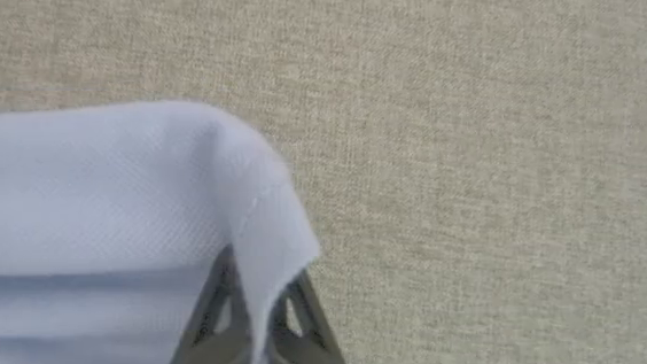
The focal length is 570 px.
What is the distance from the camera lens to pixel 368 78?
0.175 meters

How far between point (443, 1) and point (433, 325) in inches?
3.93

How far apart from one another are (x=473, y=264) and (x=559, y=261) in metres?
0.026

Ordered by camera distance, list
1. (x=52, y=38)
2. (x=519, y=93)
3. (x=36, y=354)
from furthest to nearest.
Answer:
(x=519, y=93)
(x=52, y=38)
(x=36, y=354)

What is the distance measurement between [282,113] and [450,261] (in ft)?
0.209

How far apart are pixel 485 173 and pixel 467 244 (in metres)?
0.022

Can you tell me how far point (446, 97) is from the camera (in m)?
0.179

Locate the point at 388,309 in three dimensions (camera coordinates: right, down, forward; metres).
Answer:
(0.018, 0.035, 0.160)

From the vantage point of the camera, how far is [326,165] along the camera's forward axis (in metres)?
0.166

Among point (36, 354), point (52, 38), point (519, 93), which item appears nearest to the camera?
point (36, 354)

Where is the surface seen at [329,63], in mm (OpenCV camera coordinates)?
(2, -35, 174)

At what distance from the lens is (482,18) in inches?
7.43

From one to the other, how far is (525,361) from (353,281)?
5.3cm

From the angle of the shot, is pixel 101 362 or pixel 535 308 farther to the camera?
pixel 535 308

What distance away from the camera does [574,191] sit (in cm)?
18.0

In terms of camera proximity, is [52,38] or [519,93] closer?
[52,38]

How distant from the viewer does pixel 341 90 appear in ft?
0.565

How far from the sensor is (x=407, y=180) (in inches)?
6.68

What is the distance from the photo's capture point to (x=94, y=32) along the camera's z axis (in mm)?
161

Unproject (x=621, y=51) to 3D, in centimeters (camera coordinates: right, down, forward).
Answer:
(9.4, -4.1, 19.6)

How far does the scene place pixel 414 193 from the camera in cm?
16.9

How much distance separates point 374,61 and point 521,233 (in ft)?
0.217
